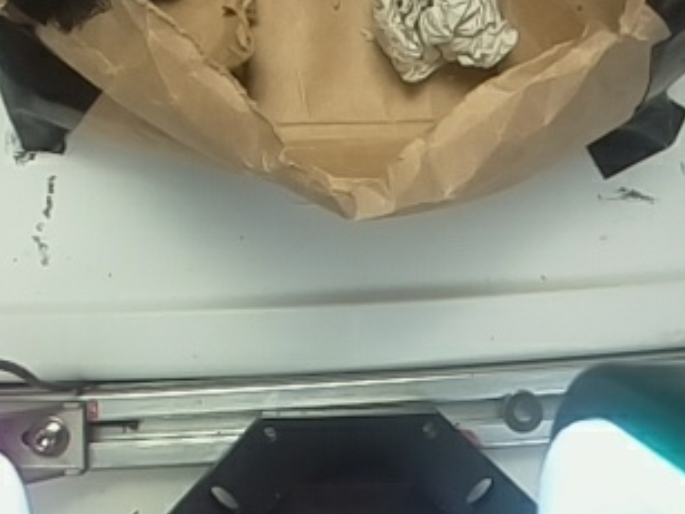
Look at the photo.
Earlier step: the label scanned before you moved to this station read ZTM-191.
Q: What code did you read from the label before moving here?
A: The label read ZTM-191.
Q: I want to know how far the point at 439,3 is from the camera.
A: 26.5 cm
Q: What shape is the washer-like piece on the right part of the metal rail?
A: Round, like a ring
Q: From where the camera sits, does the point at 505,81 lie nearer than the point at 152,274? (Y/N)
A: Y
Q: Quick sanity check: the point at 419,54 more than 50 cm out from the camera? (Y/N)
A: N
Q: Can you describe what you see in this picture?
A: An open, crumpled brown paper bag with a wad of silvery foil in it sits on a white surface, with a metal rail and a black plate nearer the camera.
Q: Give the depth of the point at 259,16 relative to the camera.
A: 28.9 cm
